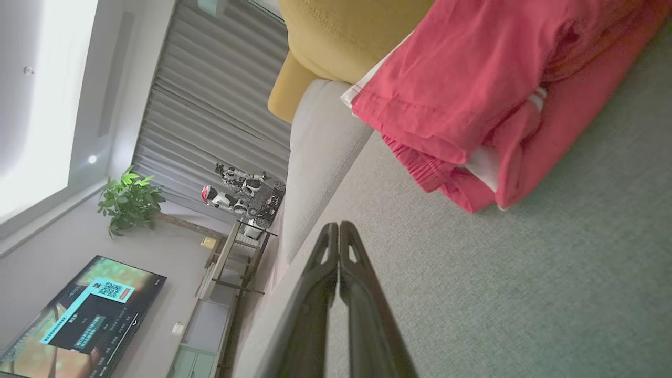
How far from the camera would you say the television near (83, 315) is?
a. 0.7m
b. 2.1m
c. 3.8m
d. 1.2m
b.
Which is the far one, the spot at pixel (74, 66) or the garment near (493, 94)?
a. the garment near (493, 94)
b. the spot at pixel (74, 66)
b.
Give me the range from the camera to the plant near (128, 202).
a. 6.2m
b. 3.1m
b.
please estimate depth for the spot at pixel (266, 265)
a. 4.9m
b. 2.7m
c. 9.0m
b.
